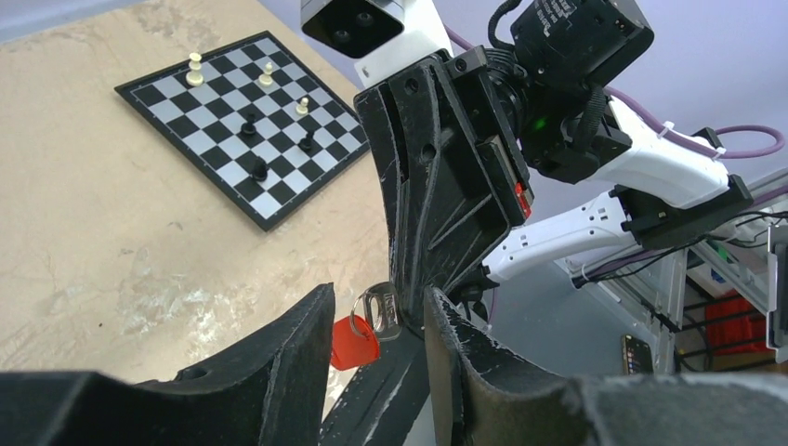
Q1. how much do we shift the wrist sideways to center the fingers on the red tag at (354, 348)
Measure in mm.
A1. 12 to the left

